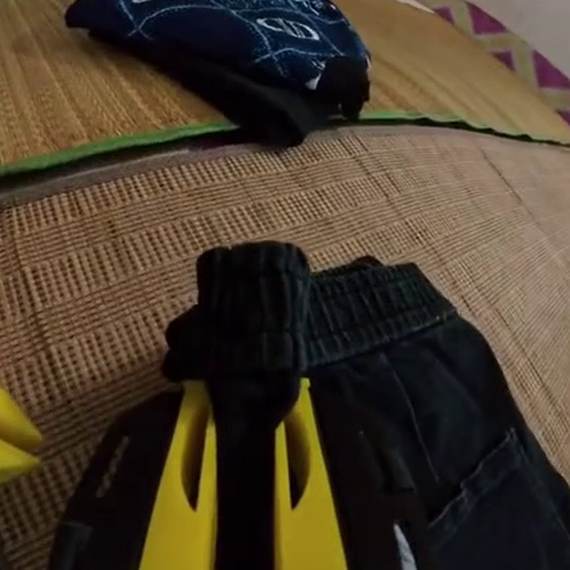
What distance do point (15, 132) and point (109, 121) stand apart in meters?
0.094

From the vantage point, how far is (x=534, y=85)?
1.486 metres

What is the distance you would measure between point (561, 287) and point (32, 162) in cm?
67.8

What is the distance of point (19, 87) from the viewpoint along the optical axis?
0.347 m

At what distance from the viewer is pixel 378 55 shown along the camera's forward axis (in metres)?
0.738

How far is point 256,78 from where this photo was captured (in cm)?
40.6

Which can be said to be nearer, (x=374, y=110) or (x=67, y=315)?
(x=67, y=315)

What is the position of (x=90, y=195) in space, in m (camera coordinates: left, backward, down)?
(0.158, -0.292, -0.081)

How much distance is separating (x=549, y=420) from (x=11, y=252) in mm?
526

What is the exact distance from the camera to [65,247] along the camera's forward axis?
258mm

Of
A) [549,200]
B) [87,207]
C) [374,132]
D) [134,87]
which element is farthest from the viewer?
[549,200]

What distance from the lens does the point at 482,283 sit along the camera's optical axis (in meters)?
0.410

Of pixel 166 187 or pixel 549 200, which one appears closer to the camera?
pixel 166 187

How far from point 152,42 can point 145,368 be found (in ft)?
1.324

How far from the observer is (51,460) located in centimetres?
17.4

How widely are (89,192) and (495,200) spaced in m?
0.555

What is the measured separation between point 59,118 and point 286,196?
24.2 cm

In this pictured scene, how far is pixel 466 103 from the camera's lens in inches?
30.93

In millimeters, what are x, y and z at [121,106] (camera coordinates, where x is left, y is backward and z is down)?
(164, -365, -196)

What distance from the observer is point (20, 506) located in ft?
0.504

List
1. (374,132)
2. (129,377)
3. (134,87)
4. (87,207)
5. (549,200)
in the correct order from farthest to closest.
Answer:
1. (549,200)
2. (374,132)
3. (134,87)
4. (87,207)
5. (129,377)

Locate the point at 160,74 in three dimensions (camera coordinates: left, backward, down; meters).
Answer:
(0.140, -0.417, -0.259)

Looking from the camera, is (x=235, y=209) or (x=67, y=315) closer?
(x=67, y=315)
